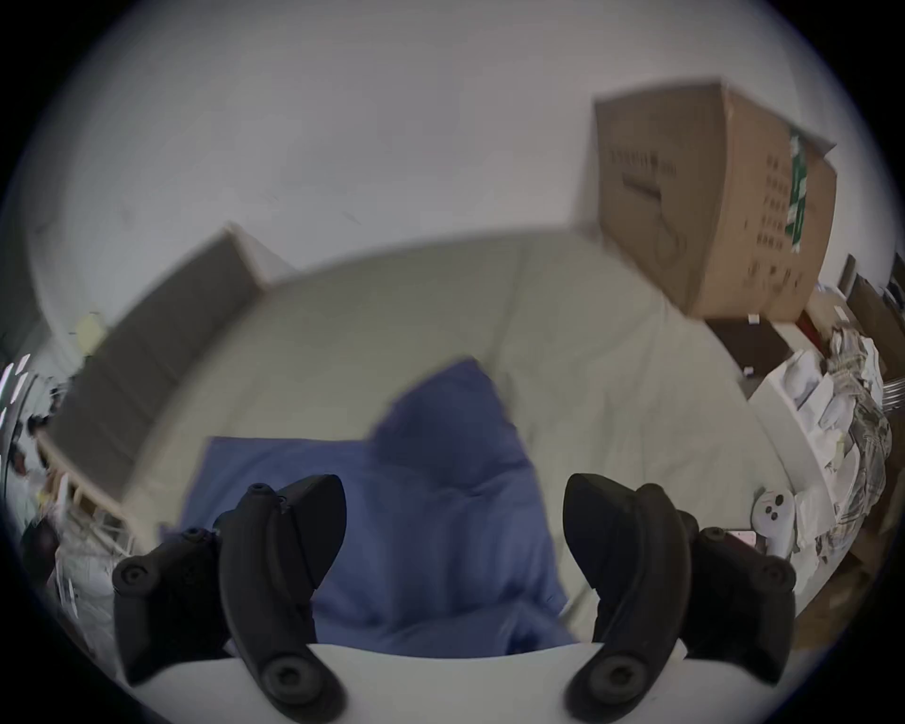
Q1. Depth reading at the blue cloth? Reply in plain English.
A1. About 22.2 cm.

